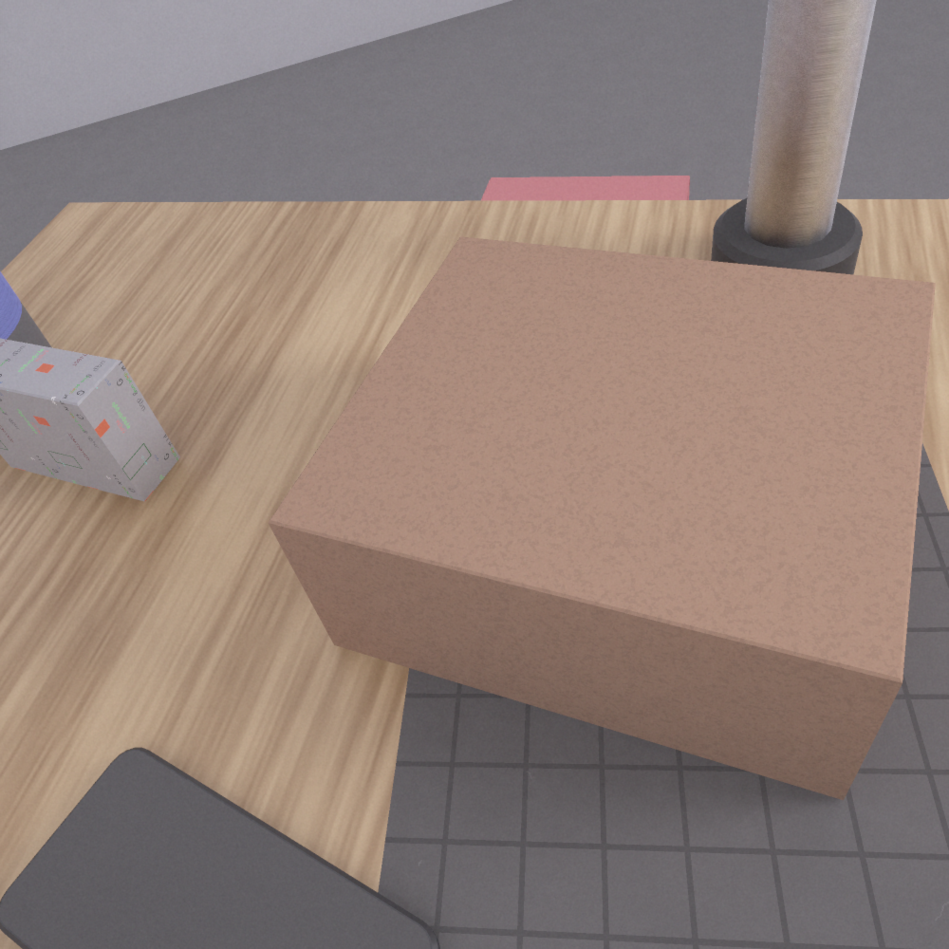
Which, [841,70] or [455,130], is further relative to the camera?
[455,130]

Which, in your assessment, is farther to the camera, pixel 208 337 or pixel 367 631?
pixel 208 337

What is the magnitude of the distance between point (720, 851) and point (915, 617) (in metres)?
0.117

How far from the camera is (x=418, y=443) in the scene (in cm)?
29.0

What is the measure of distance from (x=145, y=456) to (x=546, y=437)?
22.0 centimetres

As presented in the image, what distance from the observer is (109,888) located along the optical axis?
10.95 inches

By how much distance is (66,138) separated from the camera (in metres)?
2.642

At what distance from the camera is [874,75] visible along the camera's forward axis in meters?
2.140

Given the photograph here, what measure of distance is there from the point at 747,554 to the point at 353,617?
14.5cm

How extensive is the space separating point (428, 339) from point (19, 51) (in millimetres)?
2833

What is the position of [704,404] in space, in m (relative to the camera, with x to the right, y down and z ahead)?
(0.079, -0.024, 0.282)

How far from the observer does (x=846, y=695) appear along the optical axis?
0.223m

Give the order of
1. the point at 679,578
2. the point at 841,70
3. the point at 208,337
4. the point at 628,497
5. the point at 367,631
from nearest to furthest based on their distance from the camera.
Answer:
the point at 679,578
the point at 628,497
the point at 367,631
the point at 841,70
the point at 208,337

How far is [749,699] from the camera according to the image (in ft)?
0.801

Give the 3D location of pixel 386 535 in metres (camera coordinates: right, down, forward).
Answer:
(-0.028, 0.020, 0.265)

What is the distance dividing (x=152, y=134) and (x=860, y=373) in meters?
2.745

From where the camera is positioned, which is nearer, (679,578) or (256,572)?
(679,578)

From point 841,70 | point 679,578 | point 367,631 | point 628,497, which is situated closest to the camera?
point 679,578

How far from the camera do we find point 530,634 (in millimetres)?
265

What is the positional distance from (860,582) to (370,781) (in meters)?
0.179

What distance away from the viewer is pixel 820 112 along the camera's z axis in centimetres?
35.9

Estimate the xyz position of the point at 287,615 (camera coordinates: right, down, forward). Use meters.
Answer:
(-0.080, 0.060, 0.351)

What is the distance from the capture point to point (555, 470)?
0.893 ft
